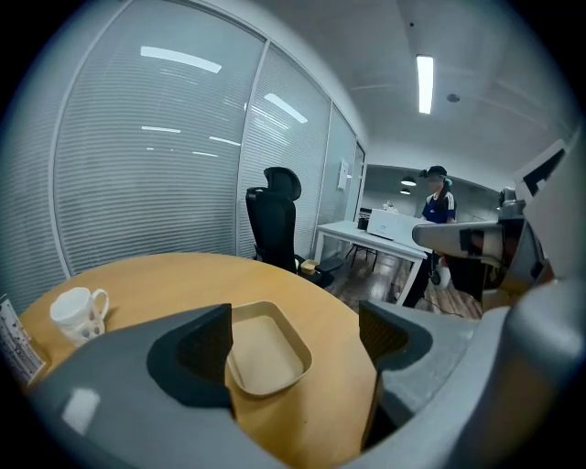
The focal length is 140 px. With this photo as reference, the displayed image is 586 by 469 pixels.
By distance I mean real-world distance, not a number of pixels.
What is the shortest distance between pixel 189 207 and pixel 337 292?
1.518 meters

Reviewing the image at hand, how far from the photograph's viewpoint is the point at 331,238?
2.204 meters

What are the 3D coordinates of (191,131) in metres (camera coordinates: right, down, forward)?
(-0.520, -0.540, 0.503)

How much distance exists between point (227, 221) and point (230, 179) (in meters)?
0.255

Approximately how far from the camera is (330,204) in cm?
182.9

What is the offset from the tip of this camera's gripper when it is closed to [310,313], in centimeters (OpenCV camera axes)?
(3.0, 12.2, 18.4)

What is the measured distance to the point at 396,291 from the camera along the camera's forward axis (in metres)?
1.487

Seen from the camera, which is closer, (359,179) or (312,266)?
(312,266)

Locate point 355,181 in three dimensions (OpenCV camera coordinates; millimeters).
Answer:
(1246, -1133, 2563)

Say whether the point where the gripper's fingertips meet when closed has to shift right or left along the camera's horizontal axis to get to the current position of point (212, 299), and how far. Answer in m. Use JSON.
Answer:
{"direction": "left", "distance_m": 0.204}

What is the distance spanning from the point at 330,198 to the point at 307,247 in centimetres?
74.1

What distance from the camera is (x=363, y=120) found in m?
2.096

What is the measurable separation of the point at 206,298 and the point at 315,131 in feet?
5.200

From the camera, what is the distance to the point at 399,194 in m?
4.379

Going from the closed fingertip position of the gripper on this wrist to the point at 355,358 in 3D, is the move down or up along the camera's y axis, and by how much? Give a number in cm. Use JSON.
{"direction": "down", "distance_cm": 16.1}

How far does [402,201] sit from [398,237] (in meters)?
4.885

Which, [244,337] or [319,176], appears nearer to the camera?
[244,337]

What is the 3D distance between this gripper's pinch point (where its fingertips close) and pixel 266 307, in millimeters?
180

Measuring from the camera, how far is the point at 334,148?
155.4 cm

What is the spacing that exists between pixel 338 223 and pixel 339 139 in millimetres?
1171

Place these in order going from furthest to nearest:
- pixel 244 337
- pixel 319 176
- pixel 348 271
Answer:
pixel 348 271 > pixel 319 176 > pixel 244 337

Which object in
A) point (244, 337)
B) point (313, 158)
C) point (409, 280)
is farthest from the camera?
point (313, 158)

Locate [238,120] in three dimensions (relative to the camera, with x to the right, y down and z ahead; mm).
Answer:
(-338, -711, 657)

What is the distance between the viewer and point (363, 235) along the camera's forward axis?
1.117 metres

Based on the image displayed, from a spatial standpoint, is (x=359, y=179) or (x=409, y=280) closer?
(x=409, y=280)

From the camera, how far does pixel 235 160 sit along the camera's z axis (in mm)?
741

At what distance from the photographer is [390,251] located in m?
0.909
